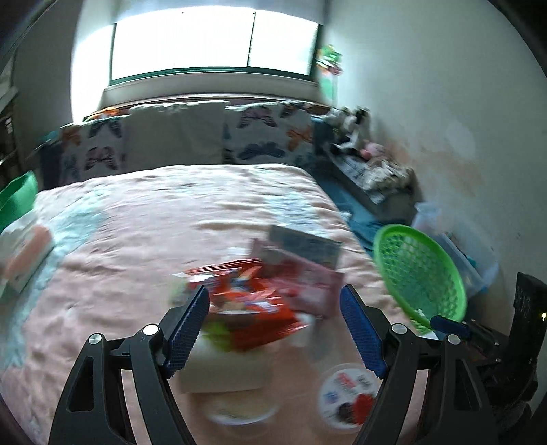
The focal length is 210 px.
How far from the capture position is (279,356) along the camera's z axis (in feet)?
0.697

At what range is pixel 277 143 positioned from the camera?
44.47 inches

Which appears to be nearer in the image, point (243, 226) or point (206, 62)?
point (243, 226)

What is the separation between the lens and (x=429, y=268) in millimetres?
426

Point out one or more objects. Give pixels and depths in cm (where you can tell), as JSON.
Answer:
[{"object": "pink packet", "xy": [308, 284], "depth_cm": 24.2}, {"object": "red snack wrapper", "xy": [250, 301], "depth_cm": 19.0}, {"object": "blue-white carton", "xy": [304, 245], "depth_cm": 27.5}, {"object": "round lid", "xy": [349, 394], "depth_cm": 16.6}, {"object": "clear storage bin", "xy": [472, 260]}]

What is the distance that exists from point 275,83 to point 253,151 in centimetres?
104.4

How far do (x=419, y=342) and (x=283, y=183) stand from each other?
0.490 metres

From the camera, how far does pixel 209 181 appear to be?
484mm

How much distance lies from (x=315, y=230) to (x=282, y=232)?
0.449ft

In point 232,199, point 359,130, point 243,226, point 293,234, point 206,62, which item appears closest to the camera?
point 293,234

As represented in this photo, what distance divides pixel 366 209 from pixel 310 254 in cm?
94.2

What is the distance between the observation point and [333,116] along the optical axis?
124.1 cm

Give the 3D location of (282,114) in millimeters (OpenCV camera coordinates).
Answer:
(59, -688, 1084)

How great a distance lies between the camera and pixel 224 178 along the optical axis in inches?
19.76

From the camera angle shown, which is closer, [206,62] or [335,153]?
[335,153]

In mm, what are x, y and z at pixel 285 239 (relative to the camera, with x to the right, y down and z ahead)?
(17, 8, 276)

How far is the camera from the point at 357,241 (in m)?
0.390

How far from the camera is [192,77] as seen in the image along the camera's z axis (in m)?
1.348
